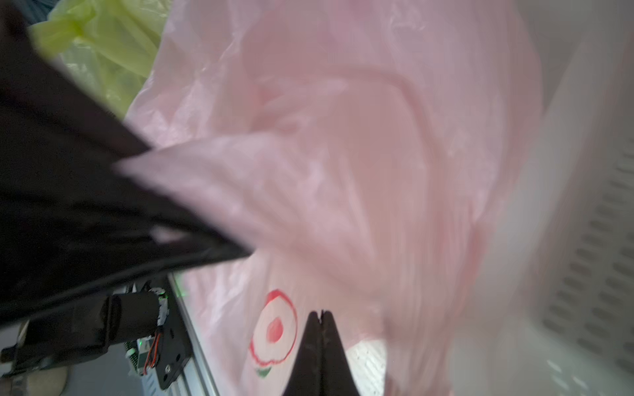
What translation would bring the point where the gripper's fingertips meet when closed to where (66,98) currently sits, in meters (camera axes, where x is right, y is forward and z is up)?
(-0.067, -0.036, 0.075)

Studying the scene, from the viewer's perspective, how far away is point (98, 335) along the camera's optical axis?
11.10 inches

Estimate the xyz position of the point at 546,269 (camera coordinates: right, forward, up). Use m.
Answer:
(0.158, 0.153, -0.048)

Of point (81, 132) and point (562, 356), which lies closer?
point (81, 132)

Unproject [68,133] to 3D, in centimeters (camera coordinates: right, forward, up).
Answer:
(-6.3, 5.6, 1.5)

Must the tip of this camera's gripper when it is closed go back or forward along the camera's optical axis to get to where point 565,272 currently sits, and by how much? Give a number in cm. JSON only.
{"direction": "forward", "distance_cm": 5.2}

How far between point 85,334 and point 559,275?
47.4cm

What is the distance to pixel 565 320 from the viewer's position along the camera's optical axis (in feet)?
0.47

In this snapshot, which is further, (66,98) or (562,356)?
(562,356)

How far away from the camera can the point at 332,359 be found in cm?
6.8

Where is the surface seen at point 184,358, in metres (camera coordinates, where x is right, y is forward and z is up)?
(-0.184, 0.305, -0.209)

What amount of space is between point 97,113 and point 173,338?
373 mm

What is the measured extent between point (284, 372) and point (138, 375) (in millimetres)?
309

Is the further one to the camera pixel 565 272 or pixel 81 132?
pixel 565 272

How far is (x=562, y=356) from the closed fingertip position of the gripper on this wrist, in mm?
168

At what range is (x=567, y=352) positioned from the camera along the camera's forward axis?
0.14 meters

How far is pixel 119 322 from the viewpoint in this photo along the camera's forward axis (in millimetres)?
305

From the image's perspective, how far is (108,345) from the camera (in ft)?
0.94

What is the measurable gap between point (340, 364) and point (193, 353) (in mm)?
343

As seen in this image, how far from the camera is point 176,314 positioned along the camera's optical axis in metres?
0.34

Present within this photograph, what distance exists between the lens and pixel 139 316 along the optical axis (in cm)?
32.6

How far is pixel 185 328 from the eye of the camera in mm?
327

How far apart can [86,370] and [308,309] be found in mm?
567

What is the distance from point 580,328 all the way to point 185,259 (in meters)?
0.23

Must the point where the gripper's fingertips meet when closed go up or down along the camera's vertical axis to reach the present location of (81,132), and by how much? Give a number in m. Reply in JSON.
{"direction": "up", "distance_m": 0.066}
